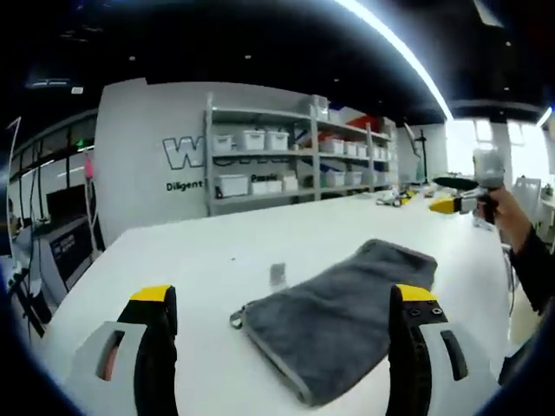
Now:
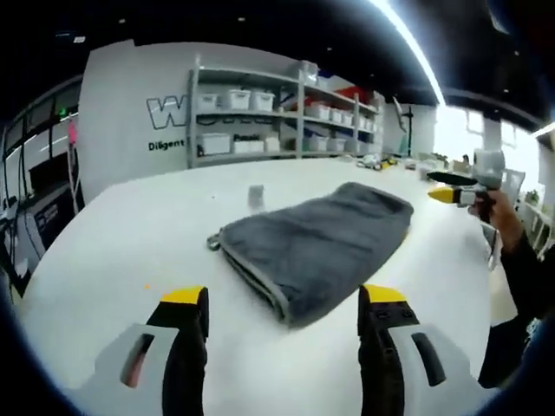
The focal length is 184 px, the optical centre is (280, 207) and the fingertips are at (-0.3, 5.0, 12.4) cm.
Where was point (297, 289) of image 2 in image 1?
[318, 379]
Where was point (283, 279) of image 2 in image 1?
[305, 370]
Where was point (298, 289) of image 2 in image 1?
[320, 379]
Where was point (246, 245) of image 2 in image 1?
[269, 332]
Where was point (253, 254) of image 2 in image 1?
[277, 343]
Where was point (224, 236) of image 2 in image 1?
[247, 318]
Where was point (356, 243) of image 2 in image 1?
[379, 322]
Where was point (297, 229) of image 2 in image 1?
[318, 309]
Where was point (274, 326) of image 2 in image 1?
[297, 406]
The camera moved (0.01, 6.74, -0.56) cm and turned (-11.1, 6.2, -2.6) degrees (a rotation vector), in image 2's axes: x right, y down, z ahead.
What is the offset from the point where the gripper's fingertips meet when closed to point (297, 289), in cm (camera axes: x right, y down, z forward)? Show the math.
Same point in image 1: (318, 379)
Lens distortion: too large to triangulate
Depth ≈ 15.3 cm
Right of the camera ≈ 1.5 cm
Down from the camera ≈ 7.4 cm
From the fingertips = (right, down, depth) - fingertips = (1.5, 7.4, 15.3) - (-0.3, 5.0, 12.4) = (1.8, 2.4, 2.9) cm
Between the fingers? no
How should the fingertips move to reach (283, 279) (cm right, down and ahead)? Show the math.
Same point in image 1: (305, 370)
Lens distortion: too large to triangulate
Depth ≈ 16.4 cm
Right of the camera ≈ 0.2 cm
Down from the camera ≈ 6.8 cm
From the fingertips = (right, down, depth) - fingertips = (0.2, 6.8, 16.4) - (-0.3, 5.0, 12.4) = (0.5, 1.8, 4.0) cm
Between the fingers? no
